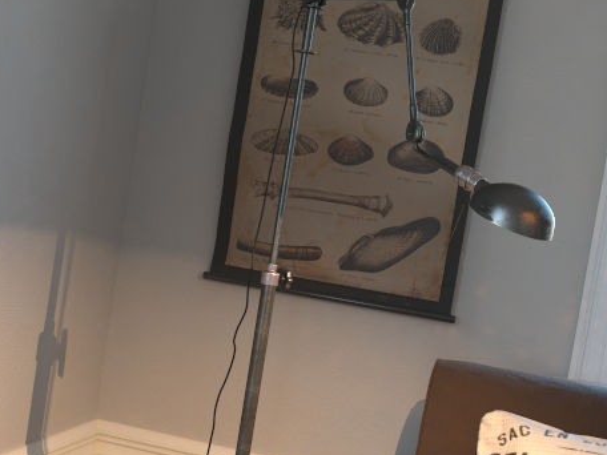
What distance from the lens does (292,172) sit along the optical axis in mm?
3623

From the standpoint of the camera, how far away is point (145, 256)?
3.78 m

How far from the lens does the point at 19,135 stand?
3.00 m

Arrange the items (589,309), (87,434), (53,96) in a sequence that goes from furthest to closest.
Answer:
(87,434), (589,309), (53,96)

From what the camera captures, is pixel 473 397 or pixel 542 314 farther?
pixel 542 314

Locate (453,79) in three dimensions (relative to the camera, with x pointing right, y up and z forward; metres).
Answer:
(0.44, 0.43, 3.51)

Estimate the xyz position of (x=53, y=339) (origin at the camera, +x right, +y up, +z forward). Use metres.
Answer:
(-0.73, -0.33, 3.40)

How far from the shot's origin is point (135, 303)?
12.4ft

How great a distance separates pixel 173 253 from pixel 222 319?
27 cm

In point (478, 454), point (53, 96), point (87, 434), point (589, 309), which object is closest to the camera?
point (478, 454)

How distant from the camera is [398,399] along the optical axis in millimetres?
3586

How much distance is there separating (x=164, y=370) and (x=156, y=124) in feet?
2.59

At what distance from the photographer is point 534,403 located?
2.90 m

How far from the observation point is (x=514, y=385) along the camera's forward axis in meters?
2.93

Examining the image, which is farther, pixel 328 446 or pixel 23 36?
pixel 328 446

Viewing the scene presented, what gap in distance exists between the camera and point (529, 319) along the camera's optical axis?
11.5ft

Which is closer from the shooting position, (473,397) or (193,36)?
(473,397)

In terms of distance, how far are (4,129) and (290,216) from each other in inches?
40.4

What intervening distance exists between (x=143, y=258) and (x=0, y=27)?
1.14 meters

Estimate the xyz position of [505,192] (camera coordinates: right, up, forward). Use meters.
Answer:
(0.34, 0.06, 2.03)

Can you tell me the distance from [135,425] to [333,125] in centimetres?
116

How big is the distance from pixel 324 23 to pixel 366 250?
0.70 m

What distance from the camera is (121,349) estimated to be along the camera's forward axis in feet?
12.4
